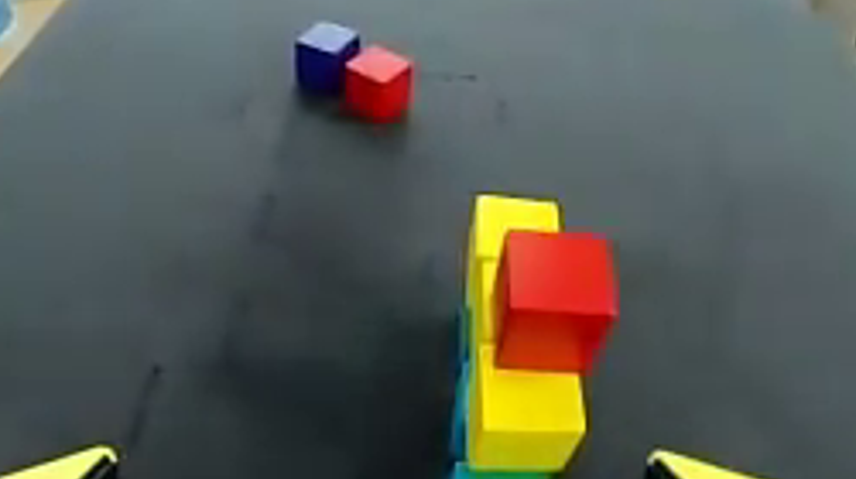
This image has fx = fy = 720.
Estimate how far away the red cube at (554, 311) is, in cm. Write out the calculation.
Physical span: about 4.1 cm
Opposite edges: (551, 371), (559, 235)
Span in pixels = sqrt((559 - 551)^2 + (371 - 235)^2) = 136 px
Distance from the camera = focal length * physical span / span in pixels = 720 * 4.1 / 136 = 21.7 cm
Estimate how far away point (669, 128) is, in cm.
45.2
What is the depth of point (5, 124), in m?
0.424
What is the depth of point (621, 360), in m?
0.320
